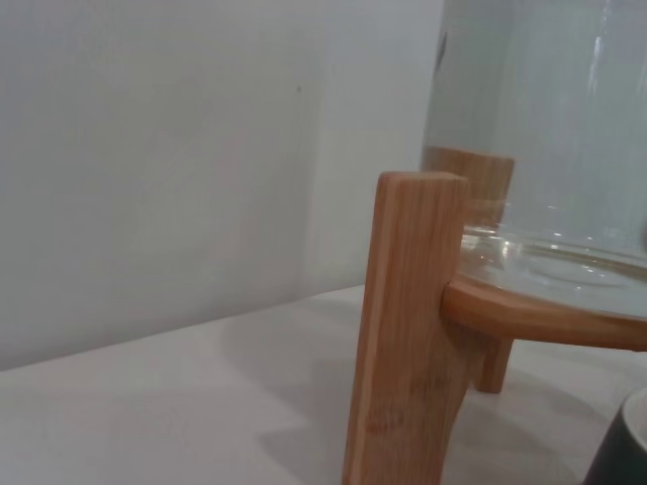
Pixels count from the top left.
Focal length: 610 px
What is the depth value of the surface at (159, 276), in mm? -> I'd say 427 millimetres.
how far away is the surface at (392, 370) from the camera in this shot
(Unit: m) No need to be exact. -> The surface at (392, 370) sits about 0.25 metres away.
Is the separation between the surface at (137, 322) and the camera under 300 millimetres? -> No
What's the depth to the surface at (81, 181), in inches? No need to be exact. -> Close to 14 inches.
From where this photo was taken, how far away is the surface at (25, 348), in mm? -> Approximately 377 millimetres.
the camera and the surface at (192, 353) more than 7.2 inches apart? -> Yes
